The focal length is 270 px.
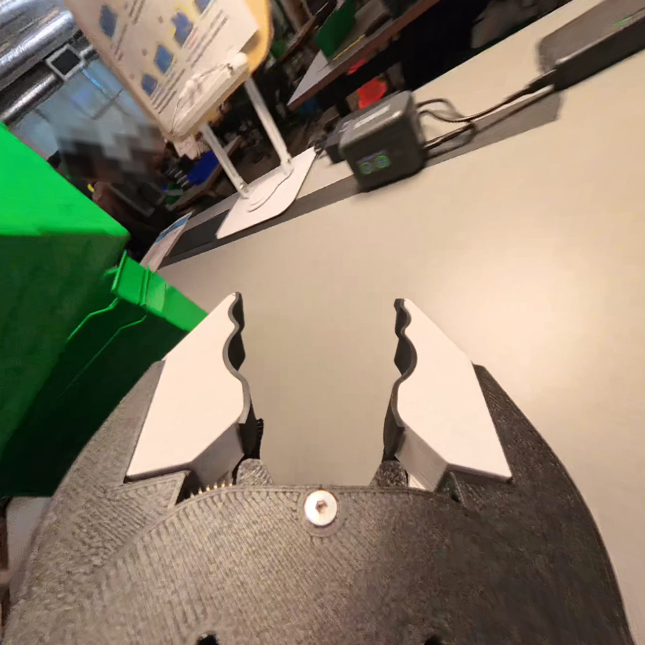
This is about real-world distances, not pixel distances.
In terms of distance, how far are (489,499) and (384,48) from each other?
178.1 cm

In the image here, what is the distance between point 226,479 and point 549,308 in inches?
7.02

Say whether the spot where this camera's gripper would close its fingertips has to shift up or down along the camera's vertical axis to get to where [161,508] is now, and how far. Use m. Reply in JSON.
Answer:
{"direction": "down", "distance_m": 0.051}

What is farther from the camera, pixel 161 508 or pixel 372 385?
pixel 372 385

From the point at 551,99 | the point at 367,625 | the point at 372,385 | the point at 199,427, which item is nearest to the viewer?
the point at 367,625

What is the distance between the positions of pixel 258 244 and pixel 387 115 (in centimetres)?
25.0

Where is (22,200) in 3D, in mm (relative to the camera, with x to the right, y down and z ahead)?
(-120, -49, 108)

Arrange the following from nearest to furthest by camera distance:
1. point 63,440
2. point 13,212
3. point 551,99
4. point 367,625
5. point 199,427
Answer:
point 367,625, point 199,427, point 13,212, point 551,99, point 63,440

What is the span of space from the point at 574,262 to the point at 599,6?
238mm

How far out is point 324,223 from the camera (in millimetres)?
342

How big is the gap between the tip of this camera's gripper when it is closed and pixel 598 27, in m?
0.301

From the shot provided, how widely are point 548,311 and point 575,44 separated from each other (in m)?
0.229

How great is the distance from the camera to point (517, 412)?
75 mm

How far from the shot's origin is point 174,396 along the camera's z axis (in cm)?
7.6

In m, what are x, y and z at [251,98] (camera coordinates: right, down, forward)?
(-0.110, -0.345, 0.418)

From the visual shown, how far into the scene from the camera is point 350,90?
4.568ft

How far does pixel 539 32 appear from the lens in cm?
28.0

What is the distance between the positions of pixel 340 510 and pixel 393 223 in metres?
0.261

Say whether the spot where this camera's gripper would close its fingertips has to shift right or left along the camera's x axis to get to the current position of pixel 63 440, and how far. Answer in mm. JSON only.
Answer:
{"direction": "left", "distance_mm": 299}

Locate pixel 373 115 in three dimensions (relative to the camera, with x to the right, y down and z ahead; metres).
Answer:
(0.051, -0.206, 0.269)

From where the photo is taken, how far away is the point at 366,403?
0.187 metres

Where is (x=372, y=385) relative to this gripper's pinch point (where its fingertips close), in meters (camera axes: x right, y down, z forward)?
(0.037, 0.059, 0.038)

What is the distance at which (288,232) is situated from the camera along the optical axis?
15.35 inches

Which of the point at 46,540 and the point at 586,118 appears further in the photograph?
the point at 586,118

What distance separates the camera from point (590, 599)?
1.74 inches

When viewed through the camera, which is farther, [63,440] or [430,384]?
[63,440]

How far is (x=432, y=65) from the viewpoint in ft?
4.408
